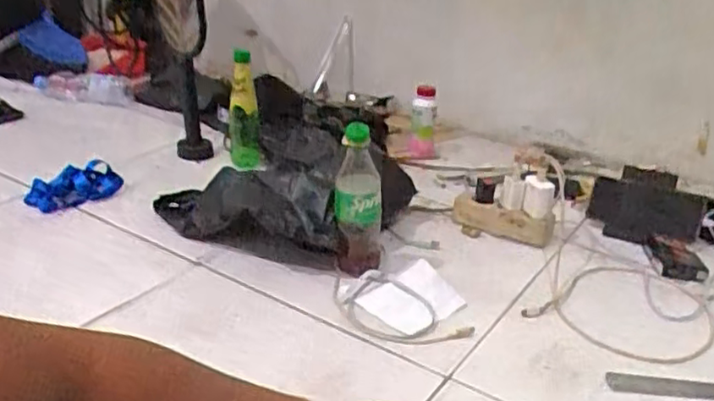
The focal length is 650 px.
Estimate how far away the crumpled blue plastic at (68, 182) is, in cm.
108.2
